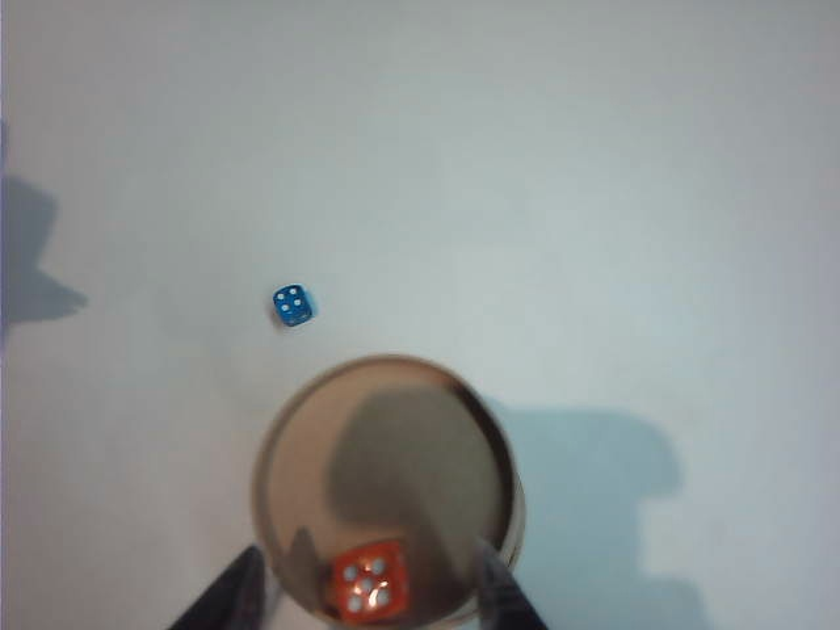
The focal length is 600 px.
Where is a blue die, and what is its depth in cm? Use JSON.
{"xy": [293, 307], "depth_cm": 22.1}
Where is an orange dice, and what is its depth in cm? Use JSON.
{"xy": [369, 574], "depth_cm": 11.8}
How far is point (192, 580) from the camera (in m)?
0.201
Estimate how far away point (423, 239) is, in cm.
24.1
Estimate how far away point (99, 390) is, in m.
0.225
